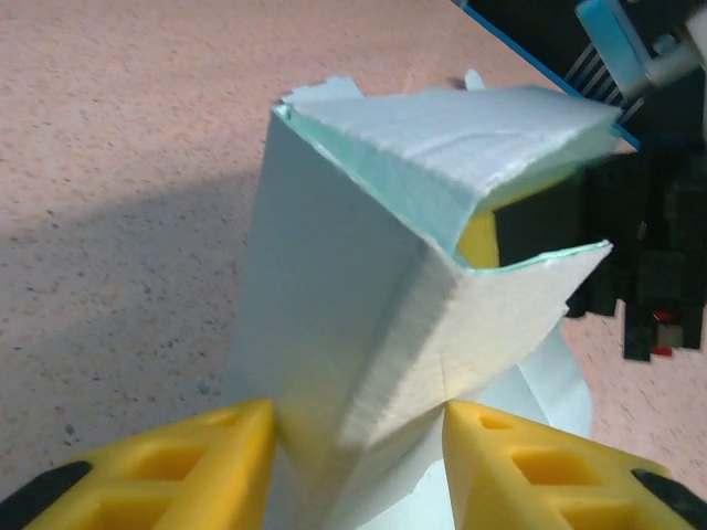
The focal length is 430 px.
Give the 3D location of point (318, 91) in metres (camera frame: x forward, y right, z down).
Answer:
(0.420, -0.034, -0.170)

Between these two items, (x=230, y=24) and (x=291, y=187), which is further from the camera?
(x=230, y=24)

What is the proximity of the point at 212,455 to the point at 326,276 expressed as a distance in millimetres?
34

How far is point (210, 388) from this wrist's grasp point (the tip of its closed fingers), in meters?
0.172

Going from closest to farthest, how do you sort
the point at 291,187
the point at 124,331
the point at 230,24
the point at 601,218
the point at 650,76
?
the point at 291,187 < the point at 650,76 < the point at 601,218 < the point at 124,331 < the point at 230,24

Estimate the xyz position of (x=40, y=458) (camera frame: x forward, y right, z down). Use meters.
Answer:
(0.199, -0.146, 0.091)

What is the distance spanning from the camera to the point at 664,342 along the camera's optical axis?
14.4cm

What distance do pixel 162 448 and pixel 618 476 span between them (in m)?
0.070

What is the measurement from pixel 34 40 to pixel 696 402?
0.626 m

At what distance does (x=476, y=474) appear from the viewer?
6.8cm

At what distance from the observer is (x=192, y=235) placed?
0.295 m

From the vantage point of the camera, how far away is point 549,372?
0.235 meters

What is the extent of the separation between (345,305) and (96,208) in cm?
27.8

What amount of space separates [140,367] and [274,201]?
20.0 cm

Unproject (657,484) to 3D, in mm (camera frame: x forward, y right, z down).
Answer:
(59, 42, 31)

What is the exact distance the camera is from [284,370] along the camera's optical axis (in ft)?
0.288

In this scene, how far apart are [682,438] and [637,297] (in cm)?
26.2

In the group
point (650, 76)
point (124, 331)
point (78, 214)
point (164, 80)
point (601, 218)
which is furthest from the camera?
point (164, 80)

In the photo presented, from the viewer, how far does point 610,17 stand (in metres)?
0.142

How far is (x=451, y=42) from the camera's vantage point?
620 mm

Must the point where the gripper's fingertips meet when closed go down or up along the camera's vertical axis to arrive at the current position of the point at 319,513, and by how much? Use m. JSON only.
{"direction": "down", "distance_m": 0.024}

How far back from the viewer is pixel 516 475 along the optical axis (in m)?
0.062

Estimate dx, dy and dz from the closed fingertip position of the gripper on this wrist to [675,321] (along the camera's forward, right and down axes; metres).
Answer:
(0.048, 0.106, -0.015)

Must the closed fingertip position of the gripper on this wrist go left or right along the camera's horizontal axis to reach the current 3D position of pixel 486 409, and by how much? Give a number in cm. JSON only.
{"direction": "right", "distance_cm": 2.5}

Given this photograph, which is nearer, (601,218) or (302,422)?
(302,422)

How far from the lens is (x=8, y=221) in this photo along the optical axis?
0.857 ft

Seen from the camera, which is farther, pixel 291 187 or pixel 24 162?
pixel 24 162
